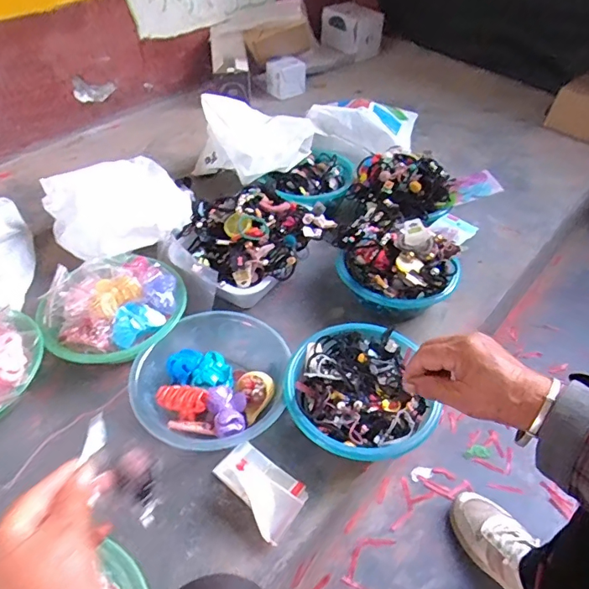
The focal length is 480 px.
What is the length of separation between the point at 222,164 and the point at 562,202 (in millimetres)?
868

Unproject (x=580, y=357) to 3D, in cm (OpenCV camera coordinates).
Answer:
(64.4, 14.1, 107.2)

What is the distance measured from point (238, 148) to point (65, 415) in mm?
642

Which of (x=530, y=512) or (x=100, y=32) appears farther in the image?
(x=100, y=32)

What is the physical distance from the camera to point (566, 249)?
4.133ft

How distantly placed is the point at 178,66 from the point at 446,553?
1.52 meters

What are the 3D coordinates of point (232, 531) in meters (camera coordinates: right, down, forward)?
(-0.081, 0.312, 0.626)

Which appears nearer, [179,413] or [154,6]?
[179,413]

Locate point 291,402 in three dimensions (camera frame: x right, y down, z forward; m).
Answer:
(-0.004, 0.152, 0.672)

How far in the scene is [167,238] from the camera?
90.7cm

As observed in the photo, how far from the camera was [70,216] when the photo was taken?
3.207 ft

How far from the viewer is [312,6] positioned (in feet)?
6.05

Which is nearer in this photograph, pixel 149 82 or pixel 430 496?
pixel 430 496

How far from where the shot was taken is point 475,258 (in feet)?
3.33

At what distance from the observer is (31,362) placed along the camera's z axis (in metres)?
0.71

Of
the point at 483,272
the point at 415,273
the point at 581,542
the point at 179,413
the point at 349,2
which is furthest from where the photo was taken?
the point at 349,2

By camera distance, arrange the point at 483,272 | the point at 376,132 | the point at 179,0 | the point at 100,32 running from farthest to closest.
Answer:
the point at 179,0
the point at 100,32
the point at 376,132
the point at 483,272

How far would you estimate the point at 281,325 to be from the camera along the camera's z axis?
90.5 centimetres

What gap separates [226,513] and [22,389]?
13.35 inches

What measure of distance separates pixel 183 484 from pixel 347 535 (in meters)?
0.31

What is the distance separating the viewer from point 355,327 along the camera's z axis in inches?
30.13

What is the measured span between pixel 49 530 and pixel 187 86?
5.206ft

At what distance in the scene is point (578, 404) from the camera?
368mm
